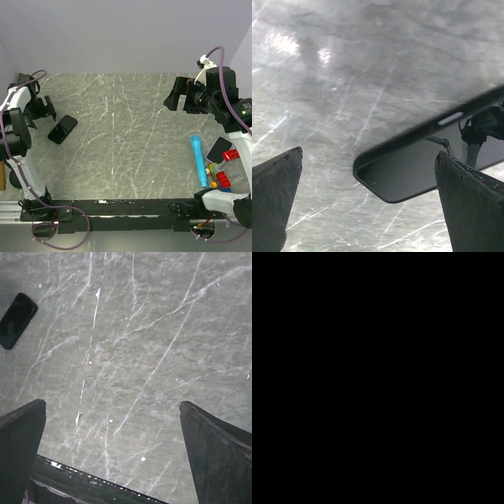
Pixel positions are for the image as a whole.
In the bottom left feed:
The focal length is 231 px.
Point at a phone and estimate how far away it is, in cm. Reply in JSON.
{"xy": [16, 320], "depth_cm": 62.0}
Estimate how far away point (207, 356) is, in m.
0.447
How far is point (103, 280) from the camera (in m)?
0.537
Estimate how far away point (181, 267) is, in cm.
47.2
